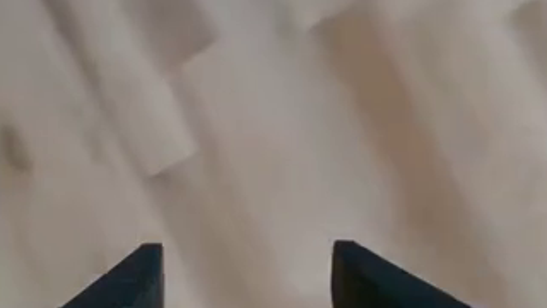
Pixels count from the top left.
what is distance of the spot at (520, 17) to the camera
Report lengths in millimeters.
305 mm
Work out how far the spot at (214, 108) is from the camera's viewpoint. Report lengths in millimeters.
324 mm
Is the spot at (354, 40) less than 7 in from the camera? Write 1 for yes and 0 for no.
0
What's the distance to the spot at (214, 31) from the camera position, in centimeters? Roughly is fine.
32 cm
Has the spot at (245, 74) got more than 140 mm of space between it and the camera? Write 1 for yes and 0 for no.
1
